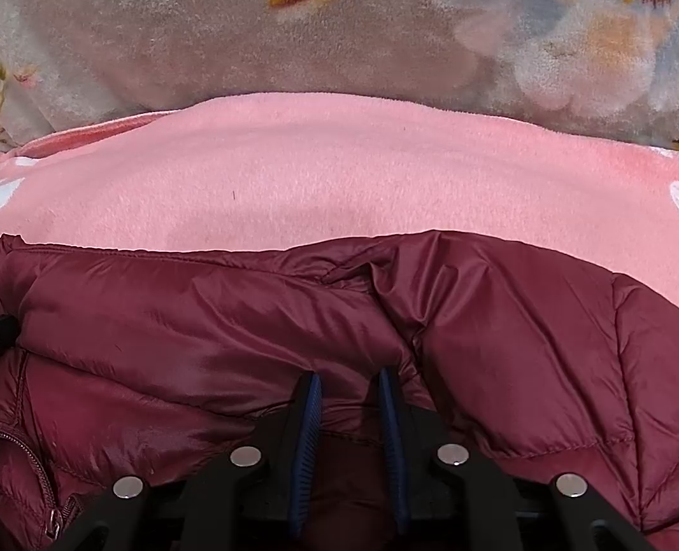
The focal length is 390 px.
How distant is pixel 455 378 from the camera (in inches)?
3.98

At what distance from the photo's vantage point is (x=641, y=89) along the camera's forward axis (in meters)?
0.185

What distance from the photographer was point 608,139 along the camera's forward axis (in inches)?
8.65

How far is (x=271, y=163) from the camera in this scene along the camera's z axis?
18.6cm

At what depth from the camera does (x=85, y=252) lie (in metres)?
0.152

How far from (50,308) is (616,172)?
314mm

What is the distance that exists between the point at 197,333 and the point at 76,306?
6.1cm

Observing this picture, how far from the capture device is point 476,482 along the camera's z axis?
0.215ft

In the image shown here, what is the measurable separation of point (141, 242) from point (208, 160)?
0.058m

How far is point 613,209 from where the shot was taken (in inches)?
6.78

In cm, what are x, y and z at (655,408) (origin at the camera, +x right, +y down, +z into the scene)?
(9.3, 3.9, 8.3)

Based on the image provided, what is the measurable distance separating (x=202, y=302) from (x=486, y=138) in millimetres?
180

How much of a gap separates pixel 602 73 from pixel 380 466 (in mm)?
257

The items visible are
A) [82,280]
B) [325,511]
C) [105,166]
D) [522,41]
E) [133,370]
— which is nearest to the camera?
[325,511]

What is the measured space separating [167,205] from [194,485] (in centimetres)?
14.5

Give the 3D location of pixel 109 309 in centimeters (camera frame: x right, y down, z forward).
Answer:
(-8.5, 1.2, 12.7)

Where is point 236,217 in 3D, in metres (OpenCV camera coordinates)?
(-0.045, -0.026, 0.167)

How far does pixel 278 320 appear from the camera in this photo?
4.68 inches

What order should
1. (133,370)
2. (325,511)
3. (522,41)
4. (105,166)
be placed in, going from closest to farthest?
1. (325,511)
2. (133,370)
3. (522,41)
4. (105,166)

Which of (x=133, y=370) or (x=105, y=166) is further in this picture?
(x=105, y=166)

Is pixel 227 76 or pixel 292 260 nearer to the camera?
pixel 292 260

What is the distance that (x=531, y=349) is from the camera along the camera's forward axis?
0.099 meters

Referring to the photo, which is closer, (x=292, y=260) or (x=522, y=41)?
(x=292, y=260)
